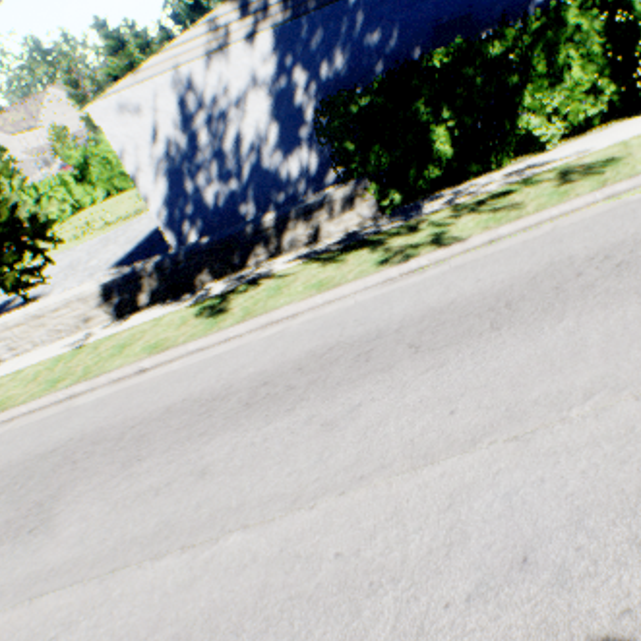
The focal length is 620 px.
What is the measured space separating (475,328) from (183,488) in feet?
10.5

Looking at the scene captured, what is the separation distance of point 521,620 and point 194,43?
1343 centimetres

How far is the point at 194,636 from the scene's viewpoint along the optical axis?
13.2 feet

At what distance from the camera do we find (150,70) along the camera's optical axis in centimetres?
1421

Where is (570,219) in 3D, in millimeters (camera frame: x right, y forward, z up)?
(3250, 7806, 1301)

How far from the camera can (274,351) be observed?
8.02 meters

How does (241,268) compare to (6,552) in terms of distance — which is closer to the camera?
(6,552)

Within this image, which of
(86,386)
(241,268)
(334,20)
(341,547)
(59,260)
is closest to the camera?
(341,547)

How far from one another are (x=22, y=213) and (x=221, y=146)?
4.23 m

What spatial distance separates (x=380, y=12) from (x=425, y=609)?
41.5ft

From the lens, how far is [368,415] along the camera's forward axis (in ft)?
18.3

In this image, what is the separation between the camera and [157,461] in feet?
21.6

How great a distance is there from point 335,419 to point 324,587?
6.76 ft

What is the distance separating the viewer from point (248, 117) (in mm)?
14354

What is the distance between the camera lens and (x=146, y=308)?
486 inches

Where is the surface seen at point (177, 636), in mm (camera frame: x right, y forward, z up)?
(-930, 4113, -2097)

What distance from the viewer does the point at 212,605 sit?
4.23 m

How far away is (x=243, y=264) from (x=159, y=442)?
17.7 ft

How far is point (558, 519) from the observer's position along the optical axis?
346cm

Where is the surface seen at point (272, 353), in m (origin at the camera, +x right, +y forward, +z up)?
(-0.55, 7.99, -0.45)

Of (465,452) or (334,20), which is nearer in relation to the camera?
(465,452)

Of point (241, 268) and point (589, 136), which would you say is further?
point (241, 268)

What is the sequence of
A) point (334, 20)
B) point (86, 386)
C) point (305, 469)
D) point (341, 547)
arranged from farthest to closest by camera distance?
point (334, 20)
point (86, 386)
point (305, 469)
point (341, 547)
